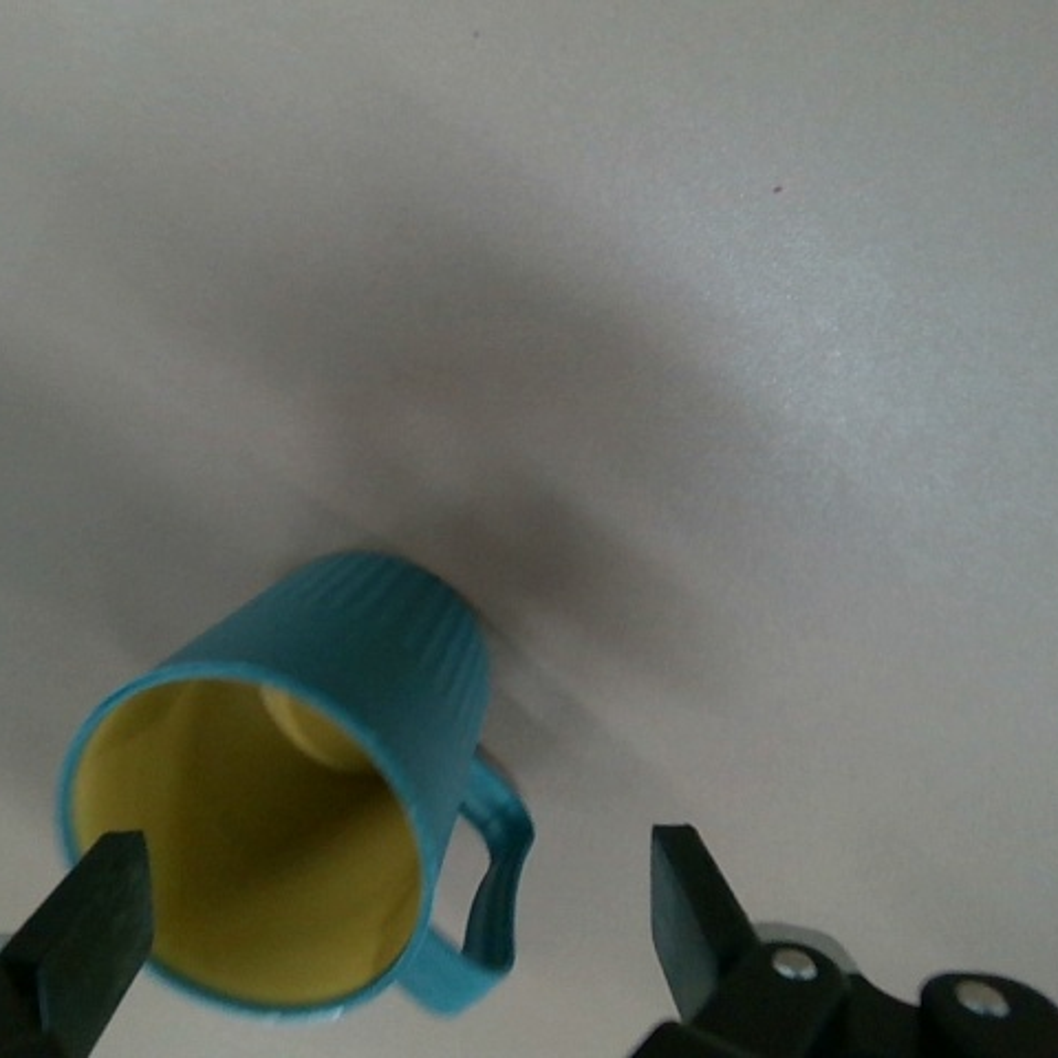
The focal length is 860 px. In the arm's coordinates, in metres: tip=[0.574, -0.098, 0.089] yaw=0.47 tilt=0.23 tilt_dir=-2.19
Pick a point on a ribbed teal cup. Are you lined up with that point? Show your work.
Ribbed teal cup: at (309, 814)
Spot straight below the gripper: (418, 804)
Gap right in the image ≈ -0.045 m
Gap up in the image ≈ -0.039 m
Image right, in the arm's axes = (cos(yaw), sin(yaw)) = (cos(0.47), sin(0.47)) = (0.892, 0.453)
Image up, in the arm's axes = (-sin(yaw), cos(yaw)) = (-0.453, 0.892)
Move = gap right × image right + gap up × image up = -0.045 × (0.892, 0.453) + (-0.039) × (-0.453, 0.892) = (-0.022, -0.055) m
Goal = tip + move = (0.574, -0.098) + (-0.022, -0.055) = (0.552, -0.153) m
Distance to move = √((-0.022)² + (-0.055)²) = 0.059 m
Lined up (within 0.02 m)? 0.059 ≥ 0.02, so no
